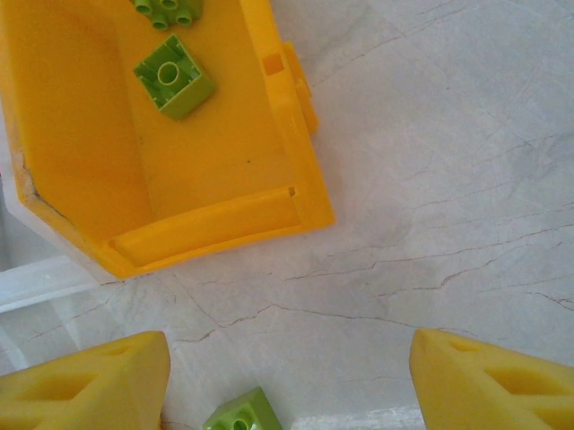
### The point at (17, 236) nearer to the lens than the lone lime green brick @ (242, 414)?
no

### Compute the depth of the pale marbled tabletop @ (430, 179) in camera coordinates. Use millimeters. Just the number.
180

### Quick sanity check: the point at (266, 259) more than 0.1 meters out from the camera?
yes

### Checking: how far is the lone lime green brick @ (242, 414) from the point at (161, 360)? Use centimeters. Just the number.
11.3

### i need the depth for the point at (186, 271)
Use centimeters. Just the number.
21.4

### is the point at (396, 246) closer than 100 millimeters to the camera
no

